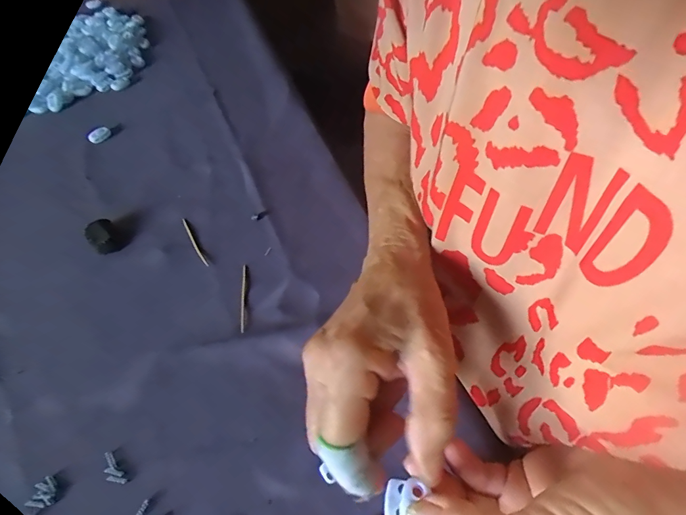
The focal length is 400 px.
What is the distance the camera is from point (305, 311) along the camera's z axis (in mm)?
296

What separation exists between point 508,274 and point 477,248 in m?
0.021

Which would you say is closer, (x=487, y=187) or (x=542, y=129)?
(x=542, y=129)

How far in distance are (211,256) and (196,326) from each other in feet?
0.208

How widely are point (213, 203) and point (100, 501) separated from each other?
22.8 cm

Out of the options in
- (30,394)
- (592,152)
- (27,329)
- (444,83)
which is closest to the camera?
(592,152)

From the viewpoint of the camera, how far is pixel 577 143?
0.150m

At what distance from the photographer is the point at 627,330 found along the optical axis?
6.10 inches

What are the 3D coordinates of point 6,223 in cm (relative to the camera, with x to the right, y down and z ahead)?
(-31.9, -3.3, 37.7)

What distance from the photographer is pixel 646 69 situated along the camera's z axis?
0.123 meters

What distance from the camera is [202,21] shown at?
1.757 ft

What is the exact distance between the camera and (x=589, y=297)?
17.0 cm

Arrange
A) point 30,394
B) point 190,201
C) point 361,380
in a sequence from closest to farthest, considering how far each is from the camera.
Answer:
point 361,380, point 30,394, point 190,201

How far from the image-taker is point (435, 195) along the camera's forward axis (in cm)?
21.2

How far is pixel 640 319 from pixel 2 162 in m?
0.480

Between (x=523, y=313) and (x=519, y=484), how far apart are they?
0.287 ft

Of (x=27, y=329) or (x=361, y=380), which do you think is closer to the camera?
(x=361, y=380)

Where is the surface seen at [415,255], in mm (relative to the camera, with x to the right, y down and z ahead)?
(40, -1, 221)

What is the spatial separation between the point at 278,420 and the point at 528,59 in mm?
231

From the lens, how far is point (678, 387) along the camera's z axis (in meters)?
0.154

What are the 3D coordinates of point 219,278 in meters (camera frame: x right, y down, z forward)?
(-0.098, 0.016, 0.316)

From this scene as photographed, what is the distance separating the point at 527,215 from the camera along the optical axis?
18.2cm
